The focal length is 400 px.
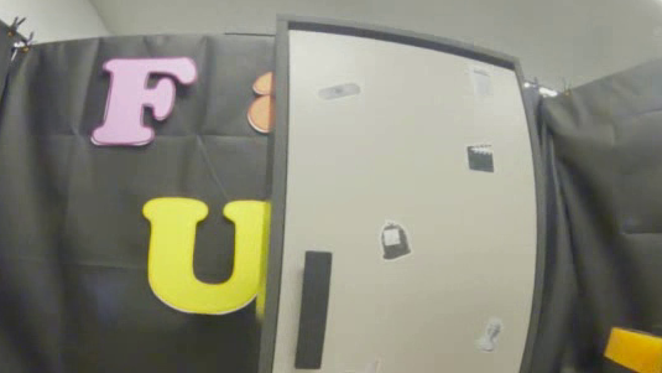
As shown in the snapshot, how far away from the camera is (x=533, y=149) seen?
1.846 ft

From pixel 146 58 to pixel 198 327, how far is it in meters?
0.981

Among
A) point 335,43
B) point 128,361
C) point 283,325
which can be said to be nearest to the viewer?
point 283,325

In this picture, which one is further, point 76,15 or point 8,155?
point 76,15

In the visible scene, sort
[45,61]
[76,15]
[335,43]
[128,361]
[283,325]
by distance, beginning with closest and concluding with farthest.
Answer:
[283,325]
[335,43]
[128,361]
[45,61]
[76,15]

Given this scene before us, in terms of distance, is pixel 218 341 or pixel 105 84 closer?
pixel 218 341

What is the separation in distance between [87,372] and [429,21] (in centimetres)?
342.1

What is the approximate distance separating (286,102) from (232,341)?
71.9cm

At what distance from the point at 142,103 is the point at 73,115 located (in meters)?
0.225

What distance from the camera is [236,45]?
128.3 centimetres

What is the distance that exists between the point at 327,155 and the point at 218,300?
61.7 cm

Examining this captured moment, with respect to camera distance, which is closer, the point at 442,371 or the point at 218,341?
the point at 442,371

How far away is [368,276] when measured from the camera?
47.9 centimetres

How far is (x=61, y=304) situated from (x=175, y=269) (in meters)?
0.347

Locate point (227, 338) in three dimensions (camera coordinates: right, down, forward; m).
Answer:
(-0.253, 0.441, 0.911)

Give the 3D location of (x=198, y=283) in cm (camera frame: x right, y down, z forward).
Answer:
(-33.2, 27.8, 93.1)

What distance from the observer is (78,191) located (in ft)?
3.108

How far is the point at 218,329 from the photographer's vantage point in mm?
914

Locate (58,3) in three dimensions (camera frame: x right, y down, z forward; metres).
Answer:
(-1.709, -1.591, 2.017)

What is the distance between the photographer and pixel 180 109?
1134mm

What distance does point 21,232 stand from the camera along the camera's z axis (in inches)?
32.68

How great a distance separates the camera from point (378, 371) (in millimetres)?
453

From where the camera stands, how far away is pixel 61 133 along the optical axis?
0.986 metres
